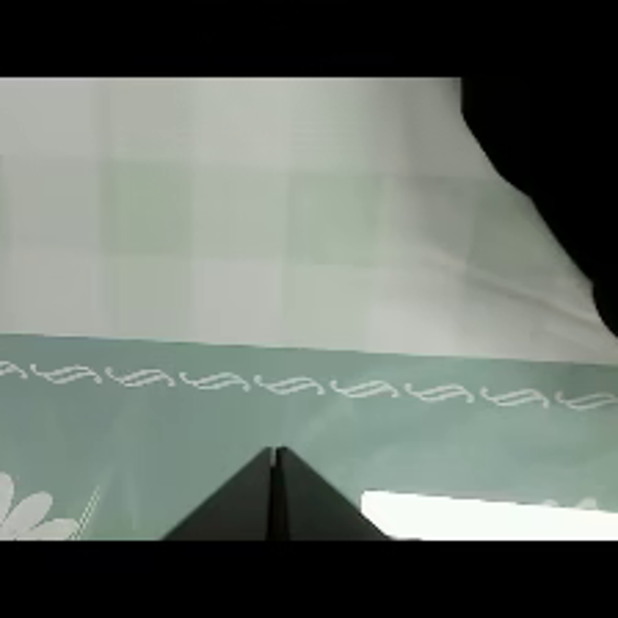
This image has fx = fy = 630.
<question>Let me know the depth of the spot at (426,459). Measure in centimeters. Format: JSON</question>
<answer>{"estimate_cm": 33.9}</answer>
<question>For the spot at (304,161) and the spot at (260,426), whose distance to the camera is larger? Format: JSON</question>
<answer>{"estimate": "spot at (260,426)"}</answer>
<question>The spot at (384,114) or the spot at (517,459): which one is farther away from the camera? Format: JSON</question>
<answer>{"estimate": "spot at (517,459)"}</answer>
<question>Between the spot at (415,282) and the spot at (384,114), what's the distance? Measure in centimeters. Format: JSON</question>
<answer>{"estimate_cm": 7.8}</answer>
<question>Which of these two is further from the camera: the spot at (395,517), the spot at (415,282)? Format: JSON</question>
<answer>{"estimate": "spot at (395,517)"}</answer>
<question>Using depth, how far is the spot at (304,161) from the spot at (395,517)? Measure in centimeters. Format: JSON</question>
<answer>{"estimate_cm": 20.0}</answer>
